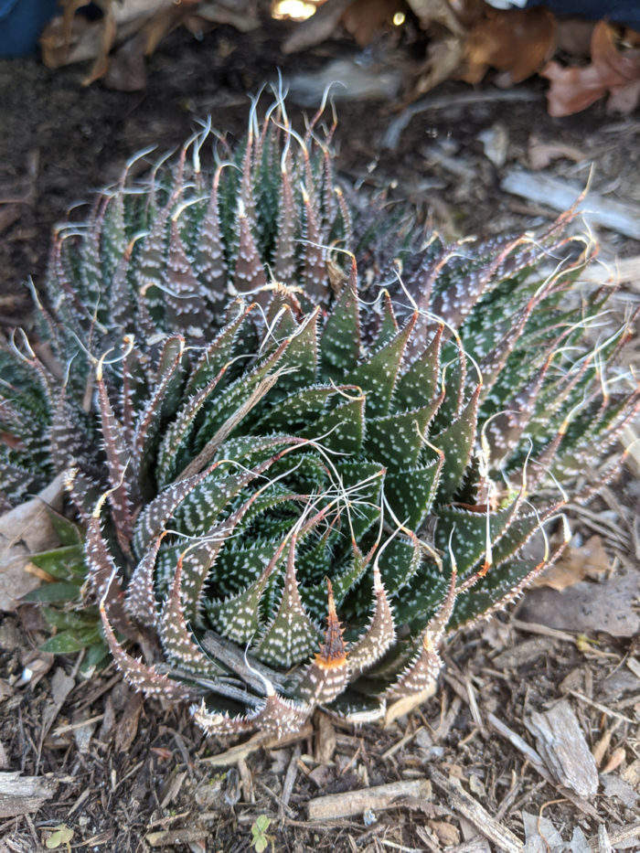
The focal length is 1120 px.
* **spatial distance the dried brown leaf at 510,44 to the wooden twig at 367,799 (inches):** 16.4
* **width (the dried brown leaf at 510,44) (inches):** 2.2
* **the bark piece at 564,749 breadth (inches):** 0.7
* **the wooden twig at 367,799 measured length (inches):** 1.7
